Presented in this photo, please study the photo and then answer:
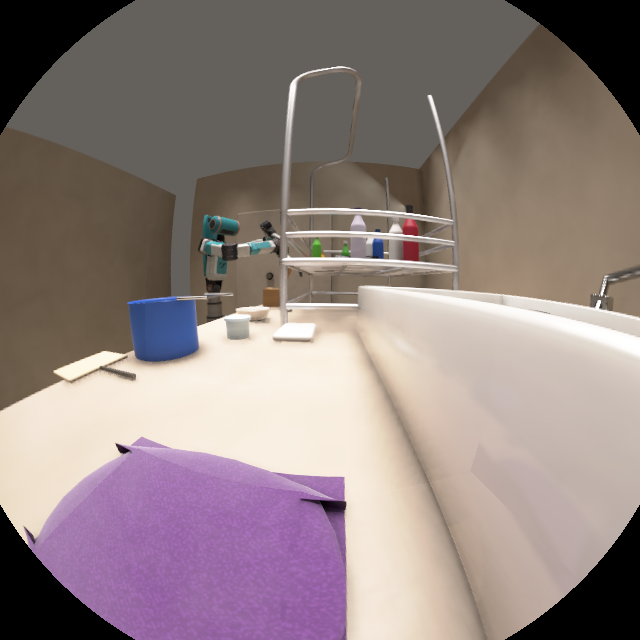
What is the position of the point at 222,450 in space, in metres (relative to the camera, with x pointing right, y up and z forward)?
(-0.096, -0.128, 0.179)

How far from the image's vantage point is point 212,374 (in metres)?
0.359

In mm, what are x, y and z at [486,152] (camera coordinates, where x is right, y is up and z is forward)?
(1055, 1062, 838)

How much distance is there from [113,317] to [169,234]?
4.699 ft

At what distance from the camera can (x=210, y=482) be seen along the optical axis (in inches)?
4.71

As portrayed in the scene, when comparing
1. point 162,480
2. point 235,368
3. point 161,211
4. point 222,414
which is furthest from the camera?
point 161,211

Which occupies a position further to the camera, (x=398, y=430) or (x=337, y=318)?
(x=337, y=318)

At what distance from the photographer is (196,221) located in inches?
85.54

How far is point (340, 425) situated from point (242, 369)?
0.233m

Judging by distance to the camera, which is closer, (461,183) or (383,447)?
(383,447)

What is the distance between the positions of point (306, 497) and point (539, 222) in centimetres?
129.1

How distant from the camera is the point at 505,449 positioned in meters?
0.066

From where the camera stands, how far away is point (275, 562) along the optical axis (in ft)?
0.216

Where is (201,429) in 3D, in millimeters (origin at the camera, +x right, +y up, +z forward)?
(-134, -124, 206)

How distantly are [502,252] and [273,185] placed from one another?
2.200 m

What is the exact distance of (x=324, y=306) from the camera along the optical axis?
0.722m

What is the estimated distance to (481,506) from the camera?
0.218 feet

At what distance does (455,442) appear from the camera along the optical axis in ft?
0.370

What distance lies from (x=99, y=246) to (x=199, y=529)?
8.445ft

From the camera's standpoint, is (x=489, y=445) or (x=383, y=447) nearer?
(x=489, y=445)

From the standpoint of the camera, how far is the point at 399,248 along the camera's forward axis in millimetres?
875

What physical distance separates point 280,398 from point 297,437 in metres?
0.090

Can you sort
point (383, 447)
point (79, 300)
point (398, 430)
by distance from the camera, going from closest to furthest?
1. point (383, 447)
2. point (398, 430)
3. point (79, 300)
